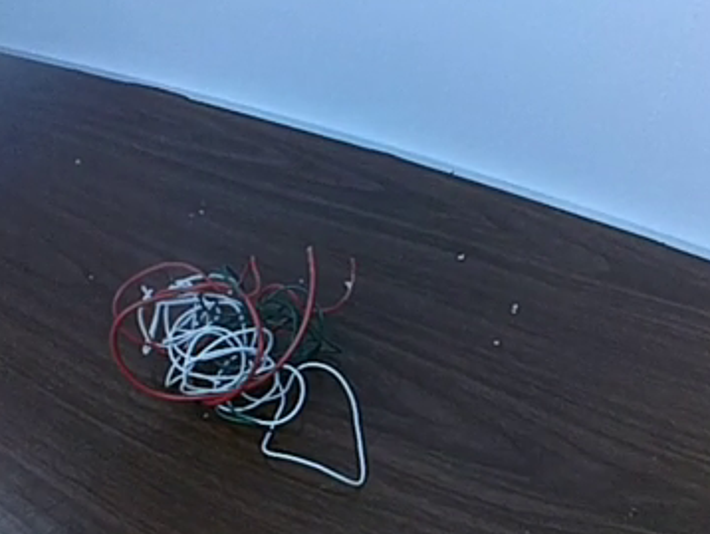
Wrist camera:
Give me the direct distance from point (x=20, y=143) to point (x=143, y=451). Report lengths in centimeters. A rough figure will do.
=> Around 37 cm, point to point.
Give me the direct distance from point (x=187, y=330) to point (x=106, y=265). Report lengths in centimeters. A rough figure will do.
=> Around 13 cm, point to point.
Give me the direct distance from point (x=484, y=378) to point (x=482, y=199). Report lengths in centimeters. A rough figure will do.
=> Around 18 cm, point to point.
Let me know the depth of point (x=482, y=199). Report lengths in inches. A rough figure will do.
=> Looks like 21 in.
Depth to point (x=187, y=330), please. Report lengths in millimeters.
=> About 367 mm.
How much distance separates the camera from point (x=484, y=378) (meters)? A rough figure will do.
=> It's 0.40 m away.
